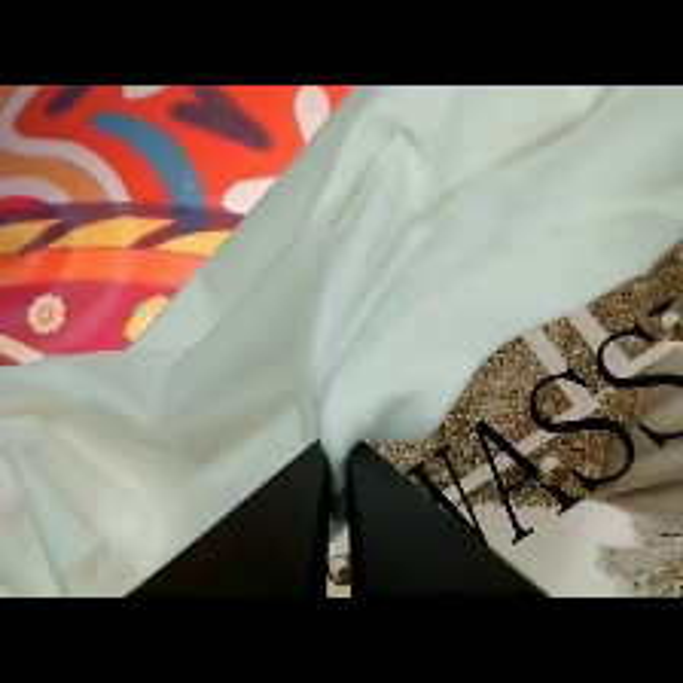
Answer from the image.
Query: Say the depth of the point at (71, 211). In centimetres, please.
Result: It's about 36.6 cm away.
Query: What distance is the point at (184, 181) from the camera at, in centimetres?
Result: About 35.8 cm from the camera.
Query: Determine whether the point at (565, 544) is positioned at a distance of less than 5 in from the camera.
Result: No
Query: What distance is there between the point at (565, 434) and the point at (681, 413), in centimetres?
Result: About 4.9 cm, straight-line.
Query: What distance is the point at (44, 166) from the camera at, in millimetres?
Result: That's 372 mm.
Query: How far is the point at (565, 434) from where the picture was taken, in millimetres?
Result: 319 mm or so.
